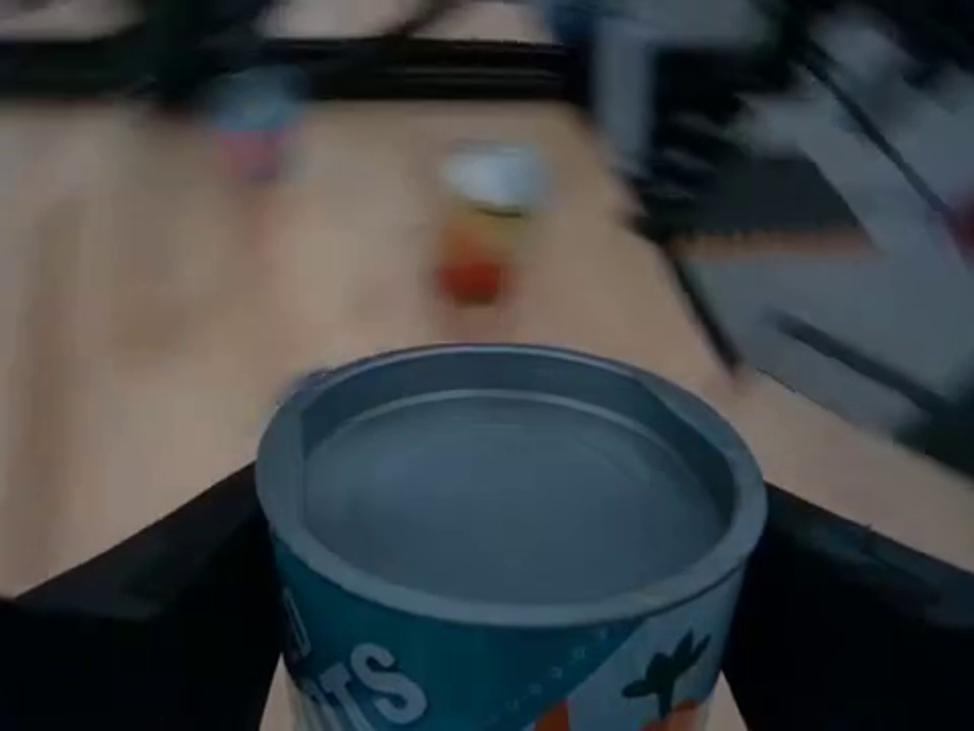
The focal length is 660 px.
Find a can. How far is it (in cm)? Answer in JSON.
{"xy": [512, 498], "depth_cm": 10.3}
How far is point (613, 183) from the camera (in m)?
0.596
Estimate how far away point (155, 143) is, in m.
0.533
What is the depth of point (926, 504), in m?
0.459
